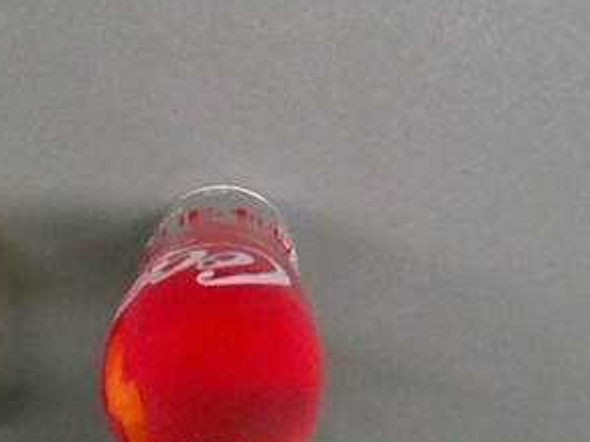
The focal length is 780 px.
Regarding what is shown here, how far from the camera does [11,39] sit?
25.7 centimetres

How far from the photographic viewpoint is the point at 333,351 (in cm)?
29.2

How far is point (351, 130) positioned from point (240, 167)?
0.135 feet

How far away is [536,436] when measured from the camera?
0.31 meters

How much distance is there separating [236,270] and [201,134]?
0.348 ft

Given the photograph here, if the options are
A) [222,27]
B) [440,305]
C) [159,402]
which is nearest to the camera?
[159,402]

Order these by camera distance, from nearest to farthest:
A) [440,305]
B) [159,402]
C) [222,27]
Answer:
[159,402], [222,27], [440,305]

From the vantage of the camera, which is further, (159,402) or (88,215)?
(88,215)

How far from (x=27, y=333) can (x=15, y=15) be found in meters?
0.11

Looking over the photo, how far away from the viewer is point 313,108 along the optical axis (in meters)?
0.27

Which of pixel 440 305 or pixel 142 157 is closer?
pixel 142 157

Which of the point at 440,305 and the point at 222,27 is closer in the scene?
the point at 222,27

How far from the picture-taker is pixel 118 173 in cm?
27.1

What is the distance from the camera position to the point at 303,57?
0.879 ft

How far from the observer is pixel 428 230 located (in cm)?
28.5

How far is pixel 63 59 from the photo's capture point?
261mm

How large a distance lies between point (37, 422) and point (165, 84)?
13.5 cm

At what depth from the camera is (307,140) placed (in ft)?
0.90

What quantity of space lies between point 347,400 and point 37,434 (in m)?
0.12

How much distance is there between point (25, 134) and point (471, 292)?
0.557ft

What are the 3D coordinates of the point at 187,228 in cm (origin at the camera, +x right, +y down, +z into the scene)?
(-3.1, 0.2, 22.4)

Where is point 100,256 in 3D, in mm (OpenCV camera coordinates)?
(-70, 13, 276)

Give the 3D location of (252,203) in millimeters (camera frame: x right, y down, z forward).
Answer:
(-15, -6, 264)
